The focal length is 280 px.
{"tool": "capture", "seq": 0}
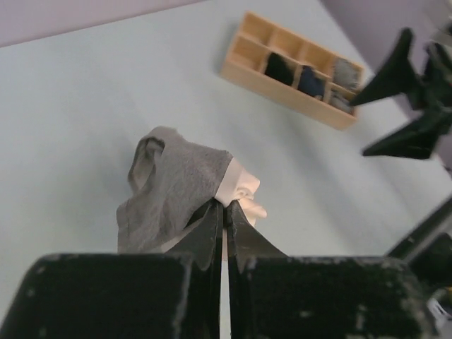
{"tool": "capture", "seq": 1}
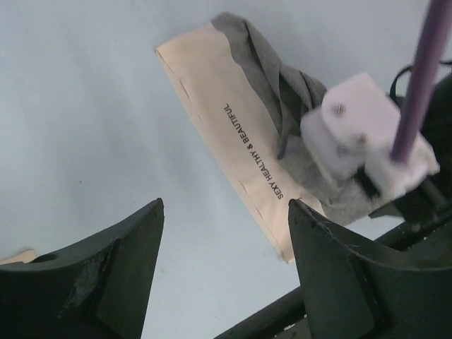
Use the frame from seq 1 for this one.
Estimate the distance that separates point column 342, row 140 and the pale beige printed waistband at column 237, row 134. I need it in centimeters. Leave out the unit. 18.9
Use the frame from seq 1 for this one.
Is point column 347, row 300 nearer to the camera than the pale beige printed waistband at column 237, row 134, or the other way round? point column 347, row 300
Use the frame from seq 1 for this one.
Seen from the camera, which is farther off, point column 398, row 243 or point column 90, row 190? point column 398, row 243
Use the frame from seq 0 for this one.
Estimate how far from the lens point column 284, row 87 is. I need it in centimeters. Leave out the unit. 57.2
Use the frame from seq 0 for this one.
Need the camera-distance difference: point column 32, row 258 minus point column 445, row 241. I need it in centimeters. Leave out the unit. -17.6
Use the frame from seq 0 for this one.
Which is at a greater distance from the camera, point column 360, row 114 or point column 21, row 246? point column 360, row 114
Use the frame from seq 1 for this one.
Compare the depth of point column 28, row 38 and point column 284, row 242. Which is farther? point column 284, row 242
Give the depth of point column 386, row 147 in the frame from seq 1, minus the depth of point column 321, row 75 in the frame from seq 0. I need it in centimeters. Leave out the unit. -47.5
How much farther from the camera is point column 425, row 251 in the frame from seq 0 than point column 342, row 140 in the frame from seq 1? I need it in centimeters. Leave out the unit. 42.5
